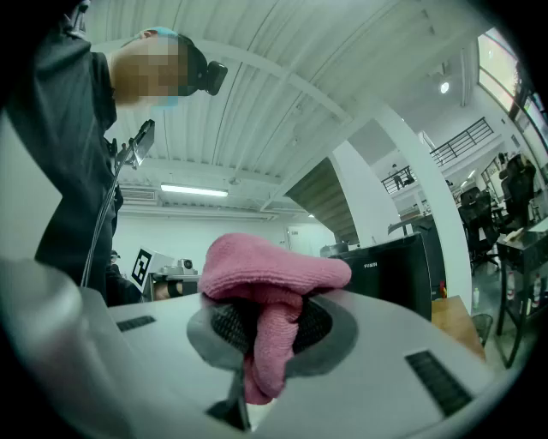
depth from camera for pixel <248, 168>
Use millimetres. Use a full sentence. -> Pixel <248, 168> appears at a camera distance of 2356 mm.
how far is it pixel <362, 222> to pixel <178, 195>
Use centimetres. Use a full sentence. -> The distance separating pixel <362, 222> and pixel <178, 195> is roughly 363.6 cm.
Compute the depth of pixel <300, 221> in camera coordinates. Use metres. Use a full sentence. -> From where the picture was taken, pixel <300, 221> is about 4.930 m away.
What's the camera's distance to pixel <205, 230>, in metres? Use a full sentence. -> Pixel <205, 230> has a depth from the camera of 3.167 m.
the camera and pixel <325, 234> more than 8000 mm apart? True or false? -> false
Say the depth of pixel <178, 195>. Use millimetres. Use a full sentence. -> Measured from the camera, pixel <178, 195> is 2669 mm away.
